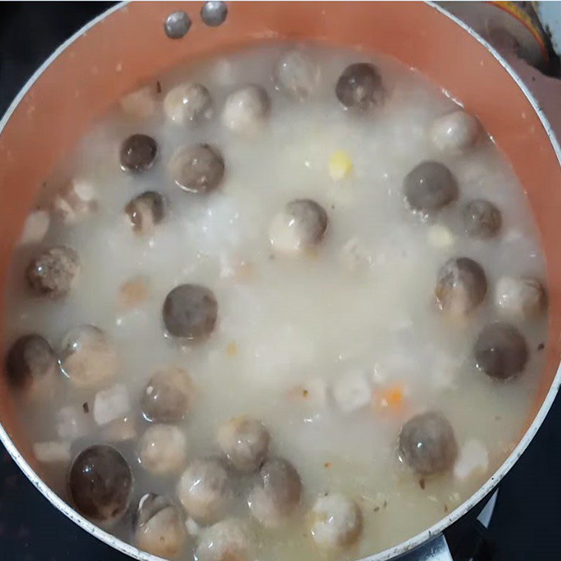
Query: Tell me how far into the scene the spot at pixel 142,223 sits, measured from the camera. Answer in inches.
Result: Around 25.5 inches.
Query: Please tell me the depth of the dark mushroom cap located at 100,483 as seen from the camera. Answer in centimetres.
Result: Maybe 57.9 centimetres.
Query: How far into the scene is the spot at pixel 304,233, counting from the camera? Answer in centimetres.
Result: Depth: 63.7 centimetres.
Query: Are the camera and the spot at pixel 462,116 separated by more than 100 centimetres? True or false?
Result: false
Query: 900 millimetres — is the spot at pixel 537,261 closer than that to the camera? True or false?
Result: true
